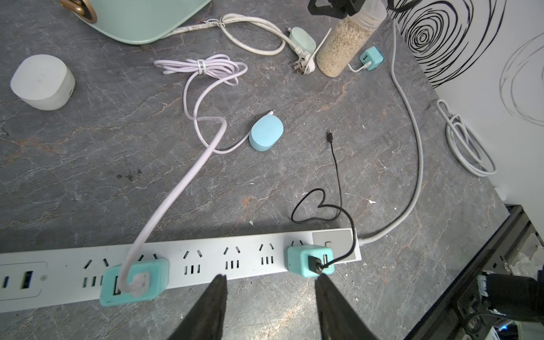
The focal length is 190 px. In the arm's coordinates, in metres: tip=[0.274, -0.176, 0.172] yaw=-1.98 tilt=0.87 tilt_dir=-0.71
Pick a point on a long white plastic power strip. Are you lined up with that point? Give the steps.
Long white plastic power strip: at (211, 250)
Where the gripper would land if lowered straight down: (230, 260)
Offset right in the picture ≈ -0.021 m
Offset up in the picture ≈ 0.009 m
Picture right, in the arm's axes = (cos(yaw), sin(yaw)) = (cos(-1.98), sin(-1.98)) = (-0.398, -0.917)
Picture up, in the arm's axes = (-sin(yaw), cos(yaw)) = (0.917, -0.398)
Move = offset right × picture right + offset up × picture up = -0.021 × (-0.398, -0.917) + 0.009 × (0.917, -0.398) = (0.017, 0.016) m
New position = tip + move = (0.274, -0.176) + (0.017, 0.016) = (0.291, -0.160) m
Distance to move = √(0.017² + 0.016²) = 0.023 m
Lined up (within 0.02 m)? 0.023 ≥ 0.02, so no
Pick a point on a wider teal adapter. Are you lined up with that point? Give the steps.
Wider teal adapter: at (159, 276)
Where the gripper would land if lowered straight down: (230, 260)
Offset right in the picture ≈ -0.064 m
Offset up in the picture ≈ -0.008 m
Picture right, in the arm's axes = (cos(yaw), sin(yaw)) = (cos(-1.98), sin(-1.98)) = (-0.398, -0.917)
Picture up, in the arm's axes = (-sin(yaw), cos(yaw)) = (0.917, -0.398)
Move = offset right × picture right + offset up × picture up = -0.064 × (-0.398, -0.917) + (-0.008) × (0.917, -0.398) = (0.018, 0.062) m
New position = tip + move = (0.274, -0.176) + (0.018, 0.062) = (0.292, -0.114) m
Distance to move = √(0.018² + 0.062²) = 0.065 m
Lined up (within 0.02 m)? 0.065 ≥ 0.02, so no
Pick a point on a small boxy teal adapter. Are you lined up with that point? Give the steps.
Small boxy teal adapter: at (300, 260)
Where the gripper would land if lowered straight down: (230, 260)
Offset right in the picture ≈ 0.066 m
Offset up in the picture ≈ 0.001 m
Picture right, in the arm's axes = (cos(yaw), sin(yaw)) = (cos(-1.98), sin(-1.98)) = (-0.398, -0.917)
Picture up, in the arm's axes = (-sin(yaw), cos(yaw)) = (0.917, -0.398)
Move = offset right × picture right + offset up × picture up = 0.066 × (-0.398, -0.917) + 0.001 × (0.917, -0.398) = (-0.025, -0.061) m
New position = tip + move = (0.274, -0.176) + (-0.025, -0.061) = (0.249, -0.237) m
Distance to move = √((-0.025)² + (-0.061)²) = 0.066 m
Lined up (within 0.02 m)? 0.066 ≥ 0.02, so no
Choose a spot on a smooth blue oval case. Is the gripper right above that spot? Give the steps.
Smooth blue oval case: at (266, 134)
Where the gripper would land if lowered straight down: (230, 260)
Offset right in the picture ≈ 0.043 m
Offset up in the picture ≈ 0.164 m
Picture right, in the arm's axes = (cos(yaw), sin(yaw)) = (cos(-1.98), sin(-1.98)) = (-0.398, -0.917)
Picture up, in the arm's axes = (-sin(yaw), cos(yaw)) = (0.917, -0.398)
Move = offset right × picture right + offset up × picture up = 0.043 × (-0.398, -0.917) + 0.164 × (0.917, -0.398) = (0.133, -0.105) m
New position = tip + move = (0.274, -0.176) + (0.133, -0.105) = (0.407, -0.281) m
Distance to move = √(0.133² + (-0.105)²) = 0.169 m
Lined up (within 0.02 m)? 0.169 ≥ 0.02, so no
